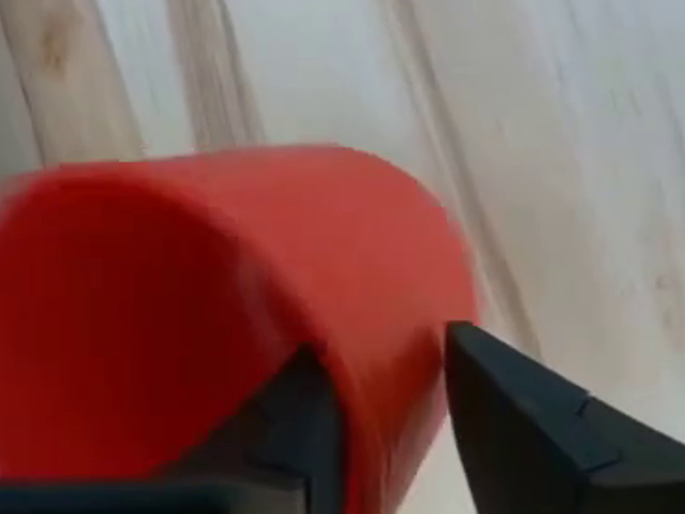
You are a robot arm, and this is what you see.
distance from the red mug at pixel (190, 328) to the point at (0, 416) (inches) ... 1.5
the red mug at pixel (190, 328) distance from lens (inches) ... 5.2
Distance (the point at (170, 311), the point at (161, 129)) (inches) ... 4.1
